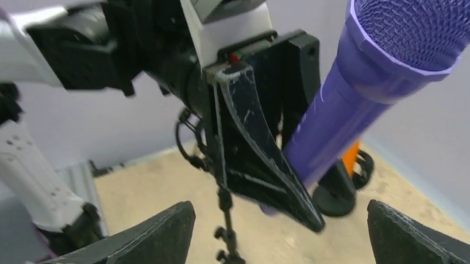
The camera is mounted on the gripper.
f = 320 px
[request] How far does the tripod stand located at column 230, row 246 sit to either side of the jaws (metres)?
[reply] Left: 0.083 meters.
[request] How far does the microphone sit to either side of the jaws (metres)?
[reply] Right: 0.039 meters.
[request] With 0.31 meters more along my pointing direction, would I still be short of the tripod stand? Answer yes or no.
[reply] No.
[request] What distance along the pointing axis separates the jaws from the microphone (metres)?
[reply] 0.028 meters.
